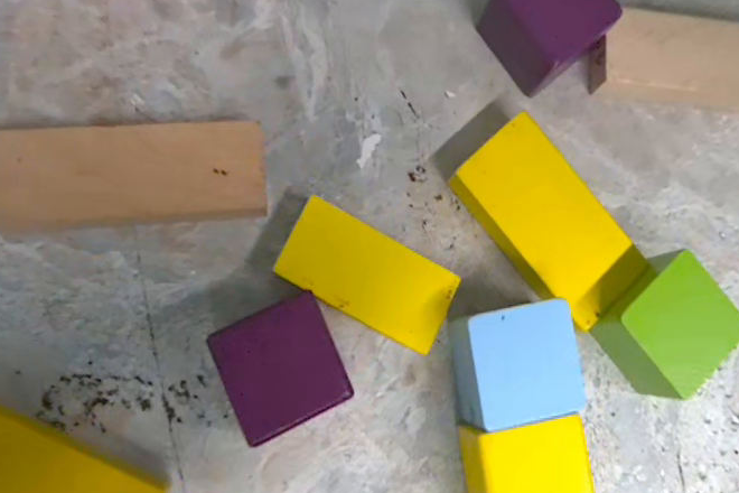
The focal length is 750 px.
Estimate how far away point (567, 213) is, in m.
0.231
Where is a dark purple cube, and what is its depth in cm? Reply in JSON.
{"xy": [548, 19], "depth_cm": 22.3}
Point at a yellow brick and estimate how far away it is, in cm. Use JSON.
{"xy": [2, 482], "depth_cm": 19.3}
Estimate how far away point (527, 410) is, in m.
0.204
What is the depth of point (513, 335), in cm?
20.6
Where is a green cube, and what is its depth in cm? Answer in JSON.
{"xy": [667, 332], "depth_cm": 21.6}
